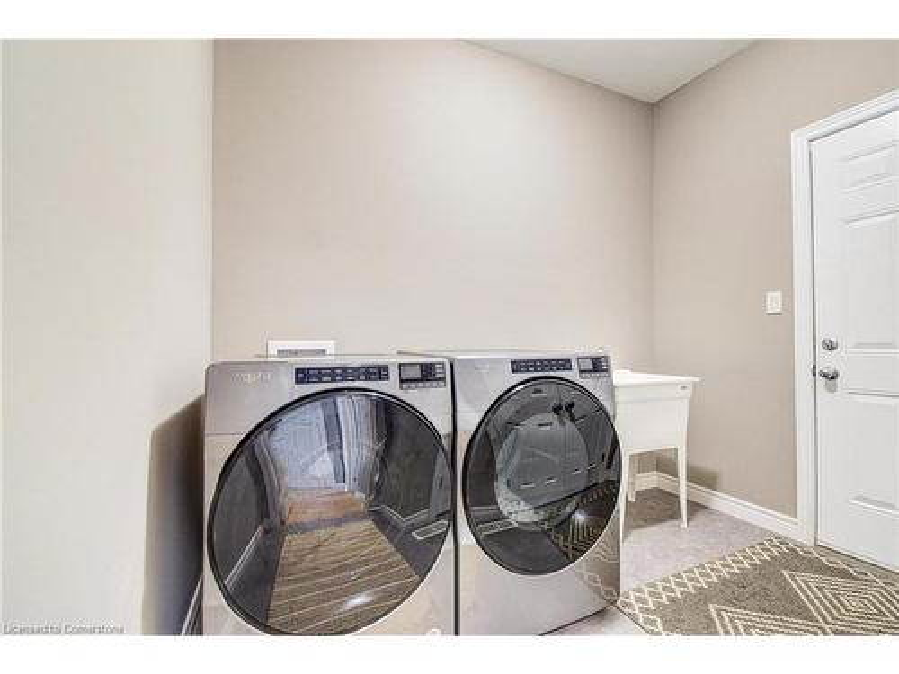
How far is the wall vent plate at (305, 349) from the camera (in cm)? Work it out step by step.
Endpoints: (266, 348), (335, 348)
True size ~ 31.8 cm
Size in the image = 335 - 266 = 69 px
Focal length ~ 390 px
Depth = focal length * true size / size in the image = 390 * 31.8 / 69 = 179.7 cm
